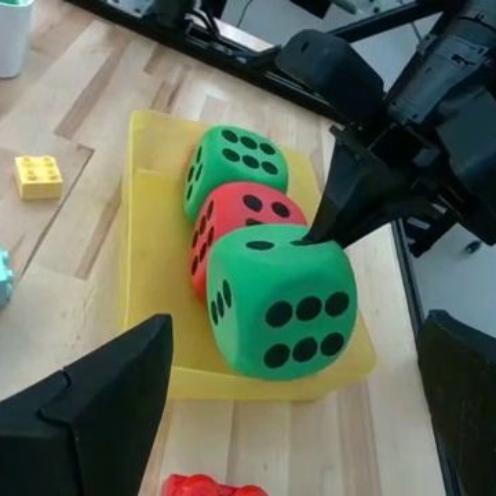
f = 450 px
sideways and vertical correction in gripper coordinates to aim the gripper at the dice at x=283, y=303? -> right: 8 mm / down: 65 mm
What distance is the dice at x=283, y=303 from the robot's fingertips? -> 159 mm
